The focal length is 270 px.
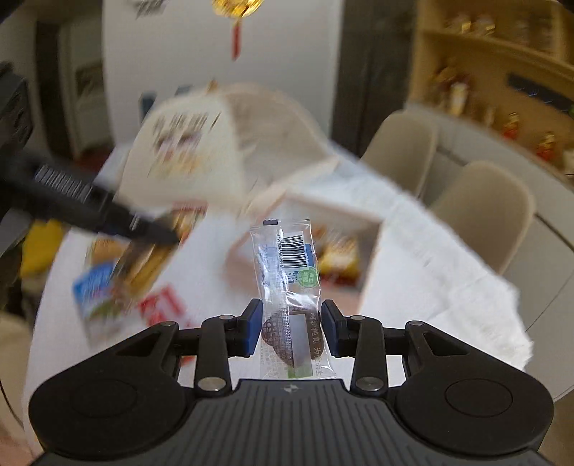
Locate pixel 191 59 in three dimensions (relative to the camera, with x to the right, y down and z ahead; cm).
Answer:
(-71.0, -131.2, 148.4)

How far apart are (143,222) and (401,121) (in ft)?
4.76

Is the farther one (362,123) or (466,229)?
(362,123)

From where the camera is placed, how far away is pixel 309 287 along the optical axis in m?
0.13

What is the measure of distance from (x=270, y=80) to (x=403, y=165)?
123.3cm

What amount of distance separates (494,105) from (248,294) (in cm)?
151.6

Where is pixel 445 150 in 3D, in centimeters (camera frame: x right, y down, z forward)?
(80.1, -48.2, 116.3)

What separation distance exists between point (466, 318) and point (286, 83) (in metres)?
2.05

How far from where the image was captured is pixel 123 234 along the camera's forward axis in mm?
186

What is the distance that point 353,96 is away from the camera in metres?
1.78

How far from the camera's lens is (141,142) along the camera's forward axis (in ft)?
1.85

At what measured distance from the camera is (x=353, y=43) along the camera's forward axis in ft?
5.12

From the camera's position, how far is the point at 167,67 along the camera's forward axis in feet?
4.77

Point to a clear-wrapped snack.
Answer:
[288,304]

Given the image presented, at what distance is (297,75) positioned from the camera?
182.3 centimetres

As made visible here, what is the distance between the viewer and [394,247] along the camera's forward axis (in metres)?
0.51

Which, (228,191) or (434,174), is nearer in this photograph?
(228,191)
